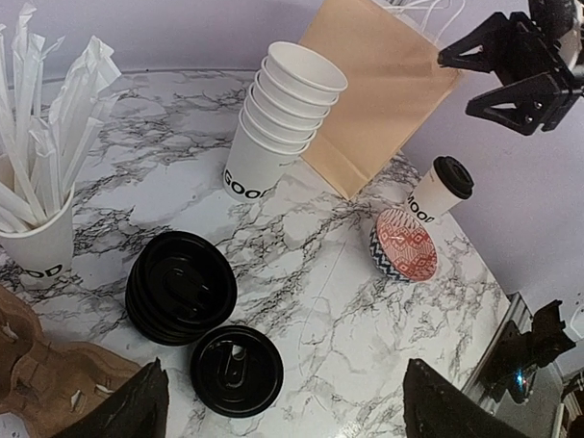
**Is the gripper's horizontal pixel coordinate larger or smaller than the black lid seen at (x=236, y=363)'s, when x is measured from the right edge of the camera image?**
smaller

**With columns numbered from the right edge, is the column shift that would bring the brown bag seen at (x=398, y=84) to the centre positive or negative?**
positive

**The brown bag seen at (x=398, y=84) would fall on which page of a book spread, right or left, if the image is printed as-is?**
right

